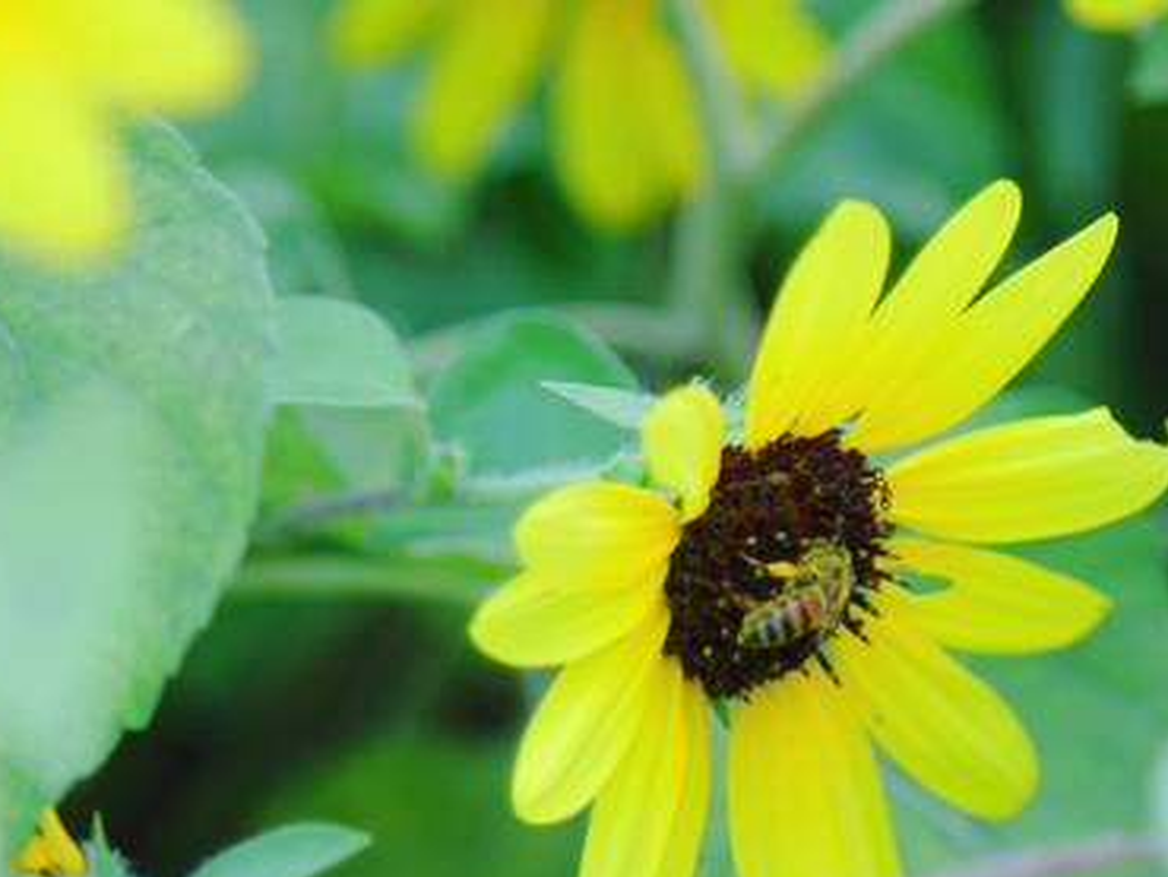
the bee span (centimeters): 1.5
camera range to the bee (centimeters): 48.5
